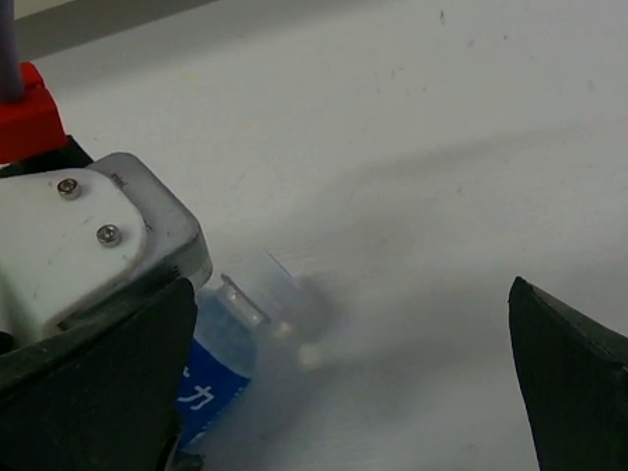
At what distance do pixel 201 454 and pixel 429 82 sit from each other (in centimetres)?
23.7

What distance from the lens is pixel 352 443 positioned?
258 millimetres

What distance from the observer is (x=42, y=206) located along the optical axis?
145 mm

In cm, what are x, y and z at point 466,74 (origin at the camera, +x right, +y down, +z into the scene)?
(8.9, -9.4, 31.4)

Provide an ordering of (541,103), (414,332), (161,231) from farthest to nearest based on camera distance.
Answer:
1. (541,103)
2. (414,332)
3. (161,231)

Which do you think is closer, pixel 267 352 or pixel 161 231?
pixel 161 231

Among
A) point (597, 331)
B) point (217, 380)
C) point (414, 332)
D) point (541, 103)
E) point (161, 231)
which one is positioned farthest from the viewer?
point (541, 103)

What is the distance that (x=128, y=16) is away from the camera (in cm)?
41.3

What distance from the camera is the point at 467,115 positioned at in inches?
11.98

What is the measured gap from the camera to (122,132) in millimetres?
372

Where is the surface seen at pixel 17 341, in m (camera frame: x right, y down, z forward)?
(-0.077, 0.028, 0.151)

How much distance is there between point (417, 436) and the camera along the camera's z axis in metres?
0.251

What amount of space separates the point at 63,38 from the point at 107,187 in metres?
0.332

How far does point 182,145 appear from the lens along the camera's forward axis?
13.91 inches

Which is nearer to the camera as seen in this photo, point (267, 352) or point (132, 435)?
point (132, 435)

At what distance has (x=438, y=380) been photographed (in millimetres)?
257

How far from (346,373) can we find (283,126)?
0.153 metres

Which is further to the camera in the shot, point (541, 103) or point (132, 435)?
point (541, 103)

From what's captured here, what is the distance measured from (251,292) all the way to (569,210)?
17.2cm

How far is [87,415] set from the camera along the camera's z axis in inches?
3.94

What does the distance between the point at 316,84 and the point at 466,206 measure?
125mm

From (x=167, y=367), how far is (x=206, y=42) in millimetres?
297

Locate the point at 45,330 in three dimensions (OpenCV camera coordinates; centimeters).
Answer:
(-6.3, 2.2, 13.7)
